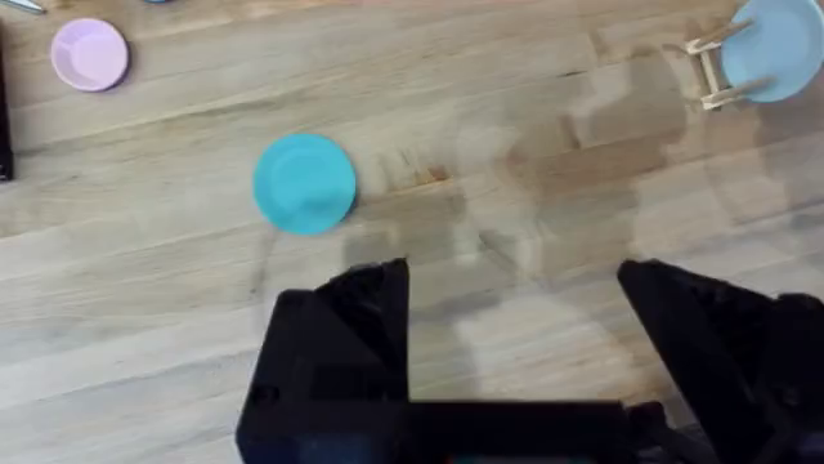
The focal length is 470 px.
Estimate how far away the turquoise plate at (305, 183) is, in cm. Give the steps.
True size: about 11.7 cm
Opposite edges: (252, 184), (355, 184)
Size in pixels = 355 - 252 = 103 px
Distance from the camera = focal length * true size / size in pixels = 470 * 11.7 / 103 = 53.4 cm
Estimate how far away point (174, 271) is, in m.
0.534
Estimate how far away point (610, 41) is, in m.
0.566
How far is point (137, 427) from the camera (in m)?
0.531
